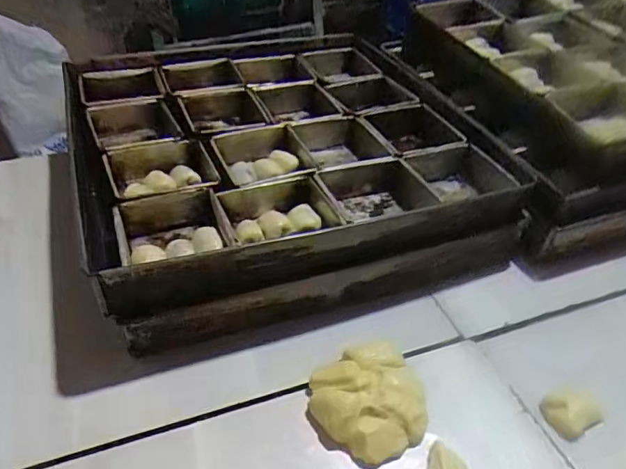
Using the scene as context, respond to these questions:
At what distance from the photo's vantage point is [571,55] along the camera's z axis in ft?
2.517

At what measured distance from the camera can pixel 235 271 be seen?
0.463 metres

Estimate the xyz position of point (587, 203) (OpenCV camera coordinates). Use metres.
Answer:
(0.295, -0.033, 0.583)

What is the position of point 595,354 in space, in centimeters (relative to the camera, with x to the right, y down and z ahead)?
(31.3, 13.4, 59.1)

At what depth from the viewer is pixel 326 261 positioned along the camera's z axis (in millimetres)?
501

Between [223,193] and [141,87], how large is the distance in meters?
0.330

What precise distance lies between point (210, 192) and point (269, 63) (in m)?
0.423

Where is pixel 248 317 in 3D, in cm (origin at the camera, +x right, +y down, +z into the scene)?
(-6.5, 8.3, 51.5)

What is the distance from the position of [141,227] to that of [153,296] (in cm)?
12.3

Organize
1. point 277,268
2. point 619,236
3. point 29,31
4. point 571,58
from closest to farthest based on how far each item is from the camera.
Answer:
point 277,268, point 619,236, point 571,58, point 29,31

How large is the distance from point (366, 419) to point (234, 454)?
114 millimetres

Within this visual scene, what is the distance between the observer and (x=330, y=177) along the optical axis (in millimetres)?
608

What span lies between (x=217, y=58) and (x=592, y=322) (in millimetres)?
635

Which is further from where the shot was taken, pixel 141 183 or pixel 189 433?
pixel 141 183

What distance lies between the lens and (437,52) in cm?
81.4

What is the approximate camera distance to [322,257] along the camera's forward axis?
49.6 centimetres

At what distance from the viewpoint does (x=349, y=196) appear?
635 millimetres

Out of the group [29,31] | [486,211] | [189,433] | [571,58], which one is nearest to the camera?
[189,433]

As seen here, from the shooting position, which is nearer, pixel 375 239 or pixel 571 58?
pixel 375 239

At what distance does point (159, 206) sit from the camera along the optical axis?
20.64 inches

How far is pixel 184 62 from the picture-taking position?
2.643ft

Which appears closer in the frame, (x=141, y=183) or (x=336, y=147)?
(x=141, y=183)

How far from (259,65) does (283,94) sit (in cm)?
11.5
